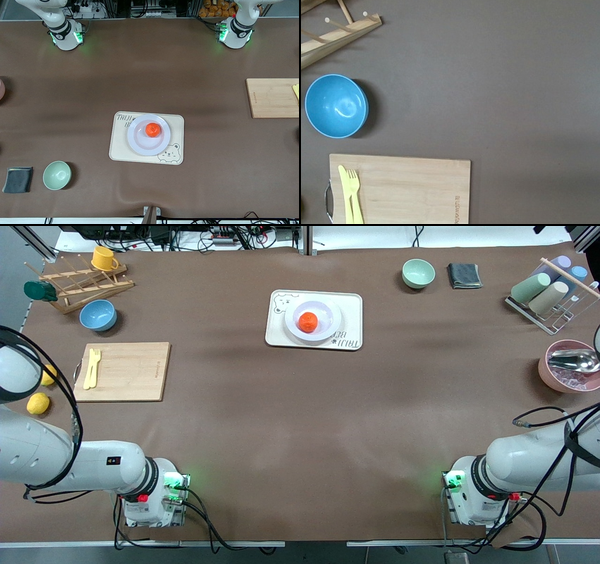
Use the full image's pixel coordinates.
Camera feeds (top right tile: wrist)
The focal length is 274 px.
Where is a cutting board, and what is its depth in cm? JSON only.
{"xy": [414, 203], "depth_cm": 64.2}
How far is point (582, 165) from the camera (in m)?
0.62
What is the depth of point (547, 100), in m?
0.60
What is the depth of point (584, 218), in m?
0.64
